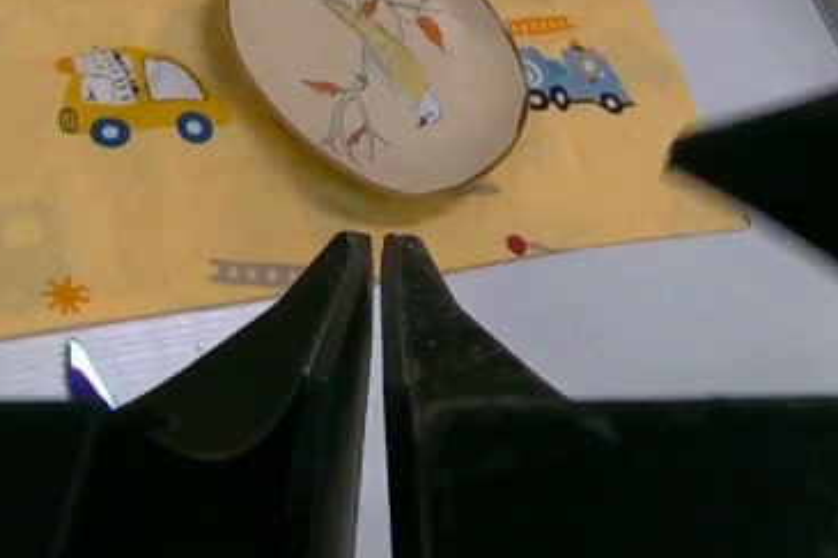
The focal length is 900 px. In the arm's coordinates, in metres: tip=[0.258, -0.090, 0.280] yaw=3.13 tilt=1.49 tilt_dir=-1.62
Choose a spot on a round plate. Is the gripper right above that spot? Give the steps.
Round plate: pixel (375, 51)
Where the gripper would land: (73, 536)
Offset right in the picture ≈ 0.122 m
Offset up in the picture ≈ 0.286 m
Picture right, in the arm's axes = (cos(yaw), sin(yaw)) = (cos(3.13), sin(3.13)) = (-1.000, 0.012)
Picture up, in the arm's axes = (-sin(yaw), cos(yaw)) = (-0.012, -1.000)
Move = offset right × picture right + offset up × picture up = 0.122 × (-1.000, 0.012) + 0.286 × (-0.012, -1.000) = (-0.125, -0.285) m
New position = tip + move = (0.258, -0.090) + (-0.125, -0.285) = (0.133, -0.375) m
Length of the move = √((-0.125)² + (-0.285)²) = 0.311 m
Lined up (within 0.02 m)? 0.311 ≥ 0.02, so no
